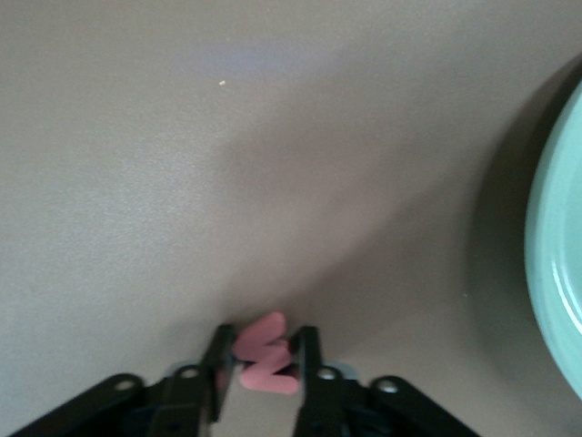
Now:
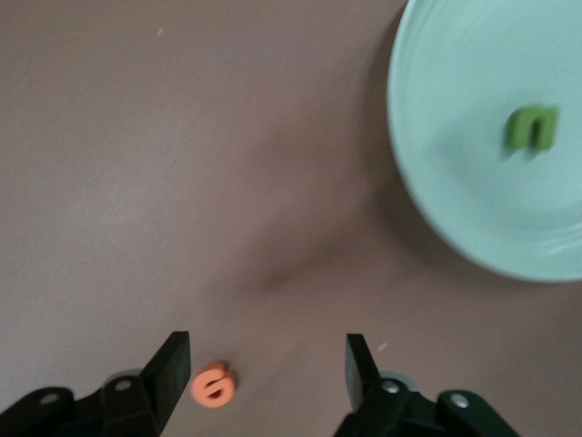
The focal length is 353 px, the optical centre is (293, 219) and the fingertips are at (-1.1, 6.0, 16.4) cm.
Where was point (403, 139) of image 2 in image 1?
[554, 256]
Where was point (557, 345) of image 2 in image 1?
out of view
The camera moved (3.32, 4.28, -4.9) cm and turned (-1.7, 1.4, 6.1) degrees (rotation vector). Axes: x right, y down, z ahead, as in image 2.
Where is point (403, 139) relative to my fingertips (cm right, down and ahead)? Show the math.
Match in image 1: (554, 256)
Lens distortion: small
Corrected for the turn = (554, 256) rotated by (1.7, -1.4, -6.1) degrees = (542, 218)
Disparity in x = 542 - 403 = 139 px
Pixels from centre = 542 - 293 = 249 px
Depth = (focal length * move right - pixels from centre * move ahead) / disparity = (353 * 3.32 - 249 * (-4.9)) / 139 = (1171.96 - (-1220.1)) / 139 = 2392.06 / 139 = 17.2 cm
Right of the camera = (x - centre x) * depth / focal length = (403 - 293) * 17.2 / 353 = 5.4 cm
Down from the camera = (y - centre y) * depth / focal length = (139 - 219) * 17.2 / 353 = -3.9 cm
Offset = (right, down, depth) - fingertips = (5.4, -3.9, 17.2) - (-1.1, 6.0, 16.4) = (6.5, -9.9, 0.8) cm
Would closing now pinch that exact spot? no
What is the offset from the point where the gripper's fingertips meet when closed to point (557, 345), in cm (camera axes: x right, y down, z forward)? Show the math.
Match in image 1: out of view, so can't triangulate
Depth by eye: about 22.6 cm
Right of the camera: about 17.2 cm
Down from the camera: about 8.1 cm
Offset = (right, down, depth) - fingertips = (17.2, 8.1, 22.6) - (-1.1, 6.0, 16.4) = (18.3, 2.1, 6.2) cm
Would closing now pinch that exact spot? no
